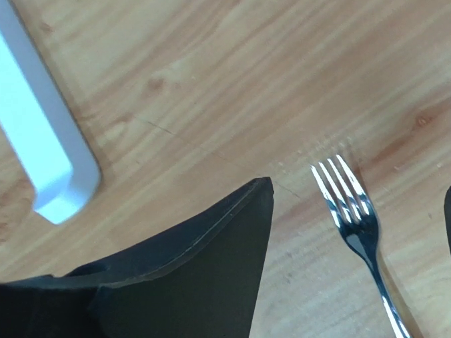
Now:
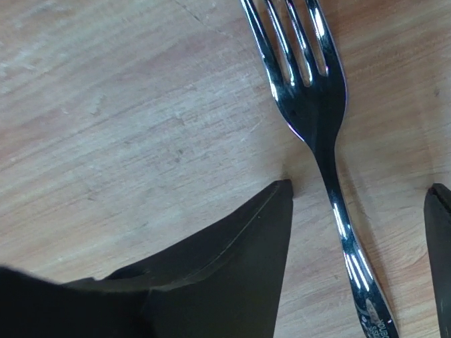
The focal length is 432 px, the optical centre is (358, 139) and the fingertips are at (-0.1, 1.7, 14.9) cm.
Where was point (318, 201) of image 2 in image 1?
[374, 299]
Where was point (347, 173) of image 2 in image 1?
[389, 276]
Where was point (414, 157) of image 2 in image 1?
[428, 258]
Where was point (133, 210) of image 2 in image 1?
[262, 320]
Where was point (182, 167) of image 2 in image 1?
[291, 285]
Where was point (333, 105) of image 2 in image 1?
[372, 230]
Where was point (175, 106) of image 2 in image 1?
[286, 246]
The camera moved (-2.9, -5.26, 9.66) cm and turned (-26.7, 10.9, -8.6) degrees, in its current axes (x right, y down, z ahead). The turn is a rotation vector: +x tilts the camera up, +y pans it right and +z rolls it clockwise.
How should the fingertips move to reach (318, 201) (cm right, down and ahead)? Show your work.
Match in image 1: (374, 299)
Lens distortion: small
Without the rotation = (374, 299) rotated by (26.7, -10.9, 8.6) degrees = (283, 86)
Parallax in y = 86 - 201 = -115 px
Pixels from centre = 86 - 139 = -53 px
Depth = (focal length · move down - pixels from centre · move ahead) / parallax = (432 · (-5.26) - (-53) · 9.66) / (-115) = (-2272.32 - (-511.98)) / (-115) = -1760.34 / (-115) = 15.3 cm
Right of the camera = (x - centre x) · depth / focal length = (318 - 358) · 15.3 / 432 = -1.4 cm
Down from the camera = (y - centre y) · depth / focal length = (201 - 139) · 15.3 / 432 = 2.2 cm
From the fingertips = (right, down, depth) - fingertips = (-1.4, 2.2, 15.3) - (-0.1, 1.7, 14.9) = (-1.3, 0.5, 0.4) cm
Between the fingers? yes
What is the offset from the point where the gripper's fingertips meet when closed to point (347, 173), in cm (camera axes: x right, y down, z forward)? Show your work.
Match in image 1: (389, 276)
Lens distortion: small
Without the rotation = (389, 276) rotated by (26.7, -10.9, 8.6) degrees = (300, 67)
Parallax in y = 67 - 173 = -106 px
Pixels from centre = 67 - 139 = -72 px
Depth = (focal length · move down - pixels from centre · move ahead) / parallax = (432 · (-5.26) - (-72) · 9.66) / (-106) = (-2272.32 - (-695.52)) / (-106) = -1576.8 / (-106) = 14.9 cm
Right of the camera = (x - centre x) · depth / focal length = (347 - 358) · 14.9 / 432 = -0.4 cm
Down from the camera = (y - centre y) · depth / focal length = (173 - 139) · 14.9 / 432 = 1.2 cm
From the fingertips = (right, down, depth) - fingertips = (-0.4, 1.2, 14.9) - (-0.1, 1.7, 14.9) = (-0.3, -0.5, 0.0) cm
Between the fingers? yes
